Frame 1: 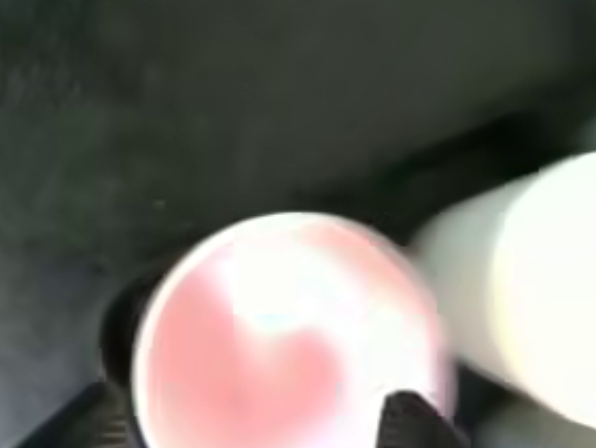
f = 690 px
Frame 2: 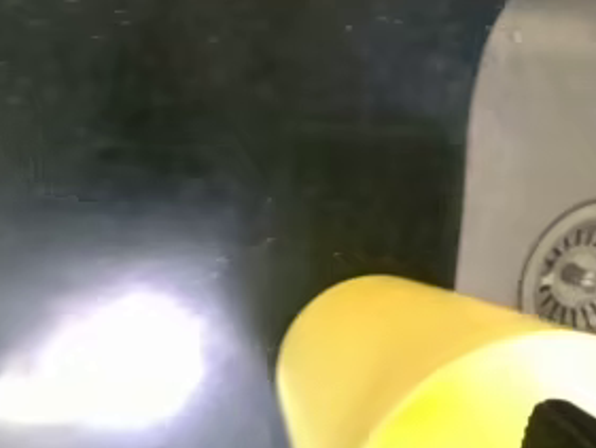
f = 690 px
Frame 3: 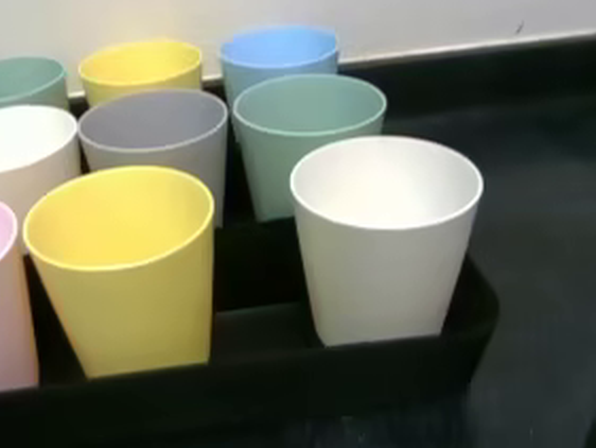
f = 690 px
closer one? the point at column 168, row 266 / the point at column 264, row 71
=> point at column 168, row 266
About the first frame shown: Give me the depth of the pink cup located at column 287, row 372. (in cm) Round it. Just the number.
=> 18
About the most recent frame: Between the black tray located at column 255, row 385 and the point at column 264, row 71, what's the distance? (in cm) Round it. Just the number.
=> 20
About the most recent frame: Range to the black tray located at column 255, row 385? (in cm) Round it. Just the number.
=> 28
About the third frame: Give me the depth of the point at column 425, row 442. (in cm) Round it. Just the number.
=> 28
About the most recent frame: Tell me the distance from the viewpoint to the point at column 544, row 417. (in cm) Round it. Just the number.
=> 29
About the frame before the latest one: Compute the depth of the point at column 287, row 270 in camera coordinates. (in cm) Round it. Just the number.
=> 20
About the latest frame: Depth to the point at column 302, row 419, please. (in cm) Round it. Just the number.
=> 29
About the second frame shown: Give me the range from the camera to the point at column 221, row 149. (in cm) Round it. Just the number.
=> 19
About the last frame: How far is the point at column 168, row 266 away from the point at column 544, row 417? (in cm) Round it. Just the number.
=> 16
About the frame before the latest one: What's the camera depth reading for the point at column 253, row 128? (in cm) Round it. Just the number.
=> 20
